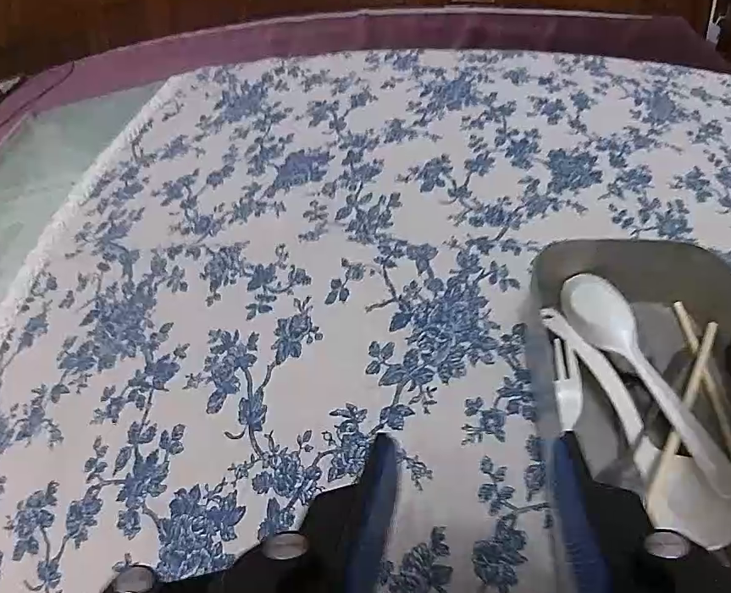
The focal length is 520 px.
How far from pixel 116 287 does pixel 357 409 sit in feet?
0.724

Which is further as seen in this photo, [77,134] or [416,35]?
[416,35]

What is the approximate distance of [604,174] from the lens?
39.4 cm

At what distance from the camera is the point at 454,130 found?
0.459 meters

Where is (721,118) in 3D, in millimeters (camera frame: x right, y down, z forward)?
(385, -209, 457)

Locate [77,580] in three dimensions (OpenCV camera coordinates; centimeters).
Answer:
(-16.7, 14.7, 22.2)

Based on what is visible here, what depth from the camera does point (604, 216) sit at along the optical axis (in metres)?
0.359

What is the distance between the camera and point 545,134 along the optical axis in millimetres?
445

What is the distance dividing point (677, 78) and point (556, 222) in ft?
1.218

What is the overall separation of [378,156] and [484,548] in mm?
330

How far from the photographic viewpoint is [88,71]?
113.8 centimetres

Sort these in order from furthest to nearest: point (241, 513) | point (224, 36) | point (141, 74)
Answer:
point (224, 36)
point (141, 74)
point (241, 513)

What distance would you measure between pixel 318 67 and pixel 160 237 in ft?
1.030

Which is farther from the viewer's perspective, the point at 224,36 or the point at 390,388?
the point at 224,36

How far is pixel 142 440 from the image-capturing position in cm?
27.9

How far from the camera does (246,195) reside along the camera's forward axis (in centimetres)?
42.4

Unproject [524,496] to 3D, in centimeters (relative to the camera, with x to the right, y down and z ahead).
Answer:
(7.4, 9.7, 22.9)

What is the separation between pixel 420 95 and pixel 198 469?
418 millimetres

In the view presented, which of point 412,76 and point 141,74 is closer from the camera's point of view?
point 412,76

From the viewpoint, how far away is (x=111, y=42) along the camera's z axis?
4.022 ft

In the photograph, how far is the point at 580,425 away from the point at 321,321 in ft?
0.540

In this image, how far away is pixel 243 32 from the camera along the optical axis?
1087mm

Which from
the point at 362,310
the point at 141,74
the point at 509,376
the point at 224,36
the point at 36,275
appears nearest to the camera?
the point at 509,376
